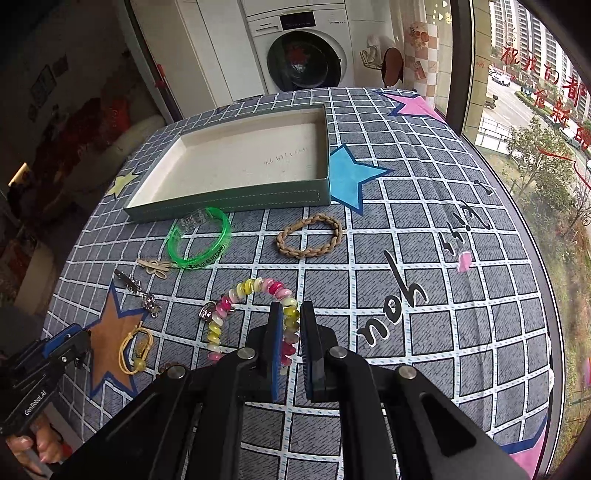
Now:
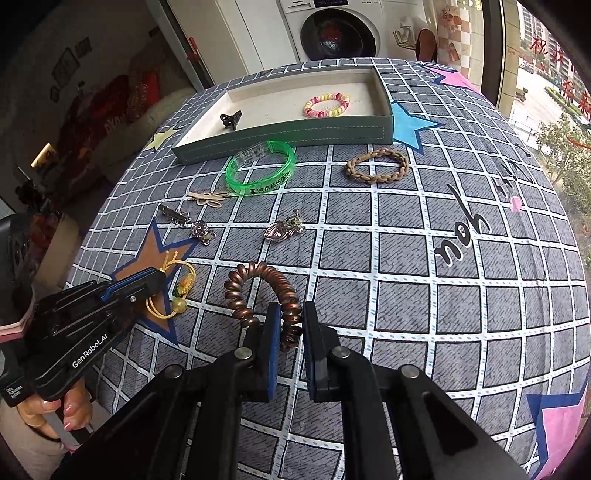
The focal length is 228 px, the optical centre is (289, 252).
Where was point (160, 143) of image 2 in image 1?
[120, 189]
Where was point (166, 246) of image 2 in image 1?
[123, 312]
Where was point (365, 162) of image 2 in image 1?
[297, 231]
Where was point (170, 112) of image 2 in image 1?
[138, 142]
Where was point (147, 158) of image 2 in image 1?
[108, 206]
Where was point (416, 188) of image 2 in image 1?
[346, 261]
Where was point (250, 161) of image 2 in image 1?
[191, 228]
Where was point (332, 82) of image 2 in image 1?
[282, 124]
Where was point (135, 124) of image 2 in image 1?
[106, 152]
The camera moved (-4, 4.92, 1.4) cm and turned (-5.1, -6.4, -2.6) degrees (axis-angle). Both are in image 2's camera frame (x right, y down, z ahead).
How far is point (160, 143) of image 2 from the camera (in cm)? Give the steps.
Same point in image 1: (120, 189)
Lens distortion: too large to triangulate
Depth ≈ 40.5 cm
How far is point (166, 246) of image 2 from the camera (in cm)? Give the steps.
Same point in image 1: (123, 312)
Lens distortion: too large to triangulate
Depth ≈ 22.0 cm
